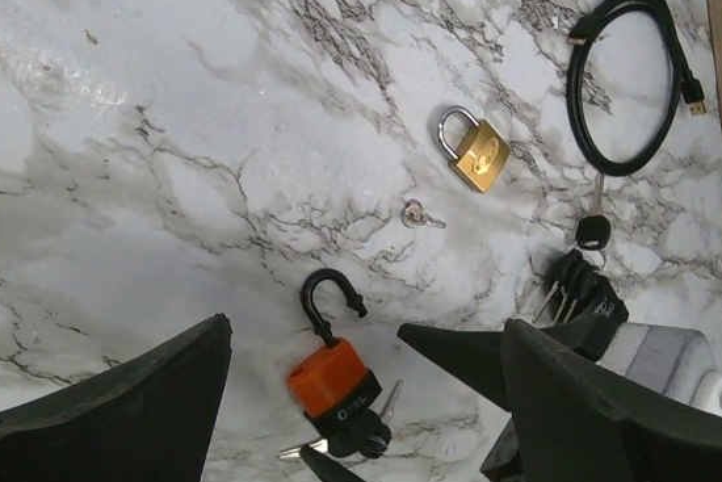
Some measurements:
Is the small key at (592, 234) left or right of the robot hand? right
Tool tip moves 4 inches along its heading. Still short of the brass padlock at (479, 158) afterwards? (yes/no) yes
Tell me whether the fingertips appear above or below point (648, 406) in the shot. above
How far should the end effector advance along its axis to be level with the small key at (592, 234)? 193 millimeters
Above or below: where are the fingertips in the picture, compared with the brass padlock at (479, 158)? below
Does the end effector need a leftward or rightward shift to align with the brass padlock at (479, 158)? right
